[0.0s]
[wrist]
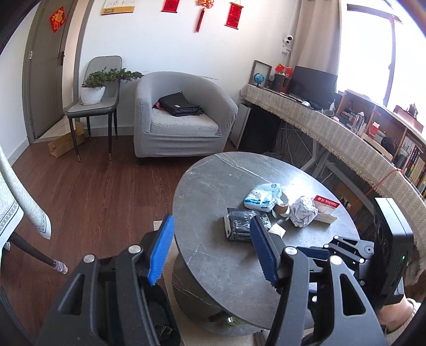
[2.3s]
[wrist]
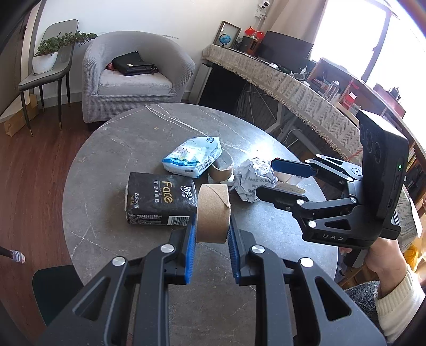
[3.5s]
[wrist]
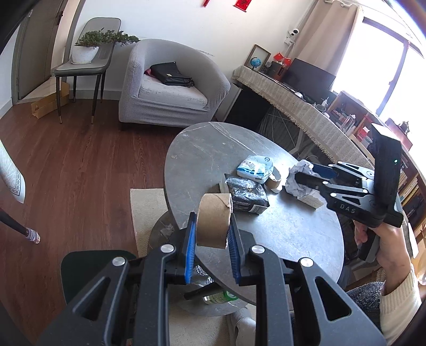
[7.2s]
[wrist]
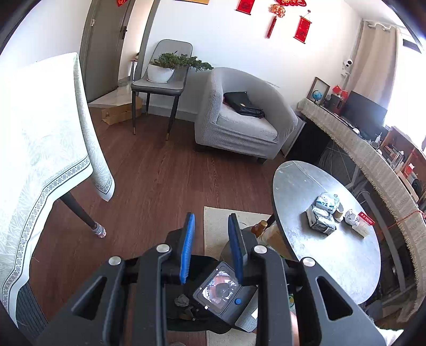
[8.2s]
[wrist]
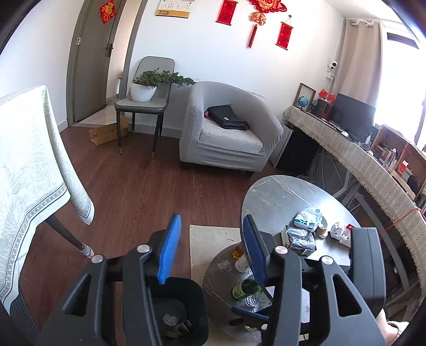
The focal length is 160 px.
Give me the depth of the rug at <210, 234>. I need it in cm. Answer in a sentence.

By my estimate, the rug at <210, 234> is 86.3 cm from the camera.

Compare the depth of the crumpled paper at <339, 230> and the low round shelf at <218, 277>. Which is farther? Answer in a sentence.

As for the crumpled paper at <339, 230> and the low round shelf at <218, 277>, the farther away is the low round shelf.

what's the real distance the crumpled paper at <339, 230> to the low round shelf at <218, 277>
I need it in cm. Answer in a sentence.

The 3D distance between the crumpled paper at <339, 230> and the low round shelf at <218, 277> comes to 46.4 cm.

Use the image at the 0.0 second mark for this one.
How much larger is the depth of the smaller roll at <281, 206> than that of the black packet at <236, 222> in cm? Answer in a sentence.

Relative to the camera, the smaller roll at <281, 206> is deeper than the black packet at <236, 222> by 5.1 cm.

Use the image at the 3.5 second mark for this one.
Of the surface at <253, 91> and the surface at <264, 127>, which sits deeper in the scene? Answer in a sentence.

Measured from the camera, the farther of the surface at <253, 91> and the surface at <264, 127> is the surface at <264, 127>.

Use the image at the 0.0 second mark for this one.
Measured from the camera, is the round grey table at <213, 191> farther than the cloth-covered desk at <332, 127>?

No

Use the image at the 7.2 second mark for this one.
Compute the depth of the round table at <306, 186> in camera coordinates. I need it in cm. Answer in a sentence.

From where the picture was taken, the round table at <306, 186> is about 39.7 cm away.

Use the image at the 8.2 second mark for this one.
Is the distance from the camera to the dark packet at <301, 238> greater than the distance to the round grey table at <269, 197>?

No

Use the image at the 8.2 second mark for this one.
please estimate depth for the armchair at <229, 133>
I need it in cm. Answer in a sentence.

From where the picture was taken, the armchair at <229, 133> is about 115.4 cm away.

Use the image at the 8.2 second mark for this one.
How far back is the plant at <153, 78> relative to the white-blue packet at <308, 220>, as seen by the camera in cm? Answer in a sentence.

Relative to the white-blue packet at <308, 220>, the plant at <153, 78> is further back by 65.1 cm.

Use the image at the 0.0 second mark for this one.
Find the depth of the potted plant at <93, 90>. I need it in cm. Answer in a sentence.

In camera coordinates, the potted plant at <93, 90> has a depth of 83.6 cm.

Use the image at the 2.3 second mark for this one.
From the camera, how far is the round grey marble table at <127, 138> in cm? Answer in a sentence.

The round grey marble table at <127, 138> lies at roughly 22.5 cm from the camera.

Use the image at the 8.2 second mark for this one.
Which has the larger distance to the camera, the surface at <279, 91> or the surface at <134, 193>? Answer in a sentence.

Of the surface at <279, 91> and the surface at <134, 193>, the one sitting further away is the surface at <279, 91>.

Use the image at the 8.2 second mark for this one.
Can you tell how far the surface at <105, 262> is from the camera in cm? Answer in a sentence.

The camera sees the surface at <105, 262> at a depth of 7.0 cm.

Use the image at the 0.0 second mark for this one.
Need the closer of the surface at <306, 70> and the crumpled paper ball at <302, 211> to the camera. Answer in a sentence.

Between the surface at <306, 70> and the crumpled paper ball at <302, 211>, the one more in the foreground is the crumpled paper ball at <302, 211>.

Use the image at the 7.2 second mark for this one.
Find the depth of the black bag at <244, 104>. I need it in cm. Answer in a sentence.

Along the camera's viewing axis, the black bag at <244, 104> is 123.1 cm out.

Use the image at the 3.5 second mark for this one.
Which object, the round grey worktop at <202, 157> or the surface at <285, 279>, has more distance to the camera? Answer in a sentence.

Of the round grey worktop at <202, 157> and the surface at <285, 279>, the more distant from the viewpoint is the round grey worktop at <202, 157>.

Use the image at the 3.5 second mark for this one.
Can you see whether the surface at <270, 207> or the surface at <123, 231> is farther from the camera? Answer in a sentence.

Of the surface at <270, 207> and the surface at <123, 231>, the more distant from the viewpoint is the surface at <123, 231>.

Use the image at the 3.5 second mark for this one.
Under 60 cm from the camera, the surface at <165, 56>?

No

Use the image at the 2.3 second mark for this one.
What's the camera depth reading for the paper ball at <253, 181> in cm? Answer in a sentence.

The estimated depth of the paper ball at <253, 181> from the camera is 19.9 cm.

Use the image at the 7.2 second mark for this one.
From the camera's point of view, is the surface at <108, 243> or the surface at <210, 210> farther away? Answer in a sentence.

Comparing the surface at <210, 210> with the surface at <108, 243>, the object at greater depth is the surface at <210, 210>.

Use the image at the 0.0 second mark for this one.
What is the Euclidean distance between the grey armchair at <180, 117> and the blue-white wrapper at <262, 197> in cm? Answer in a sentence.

The distance of the grey armchair at <180, 117> from the blue-white wrapper at <262, 197> is about 99.4 cm.

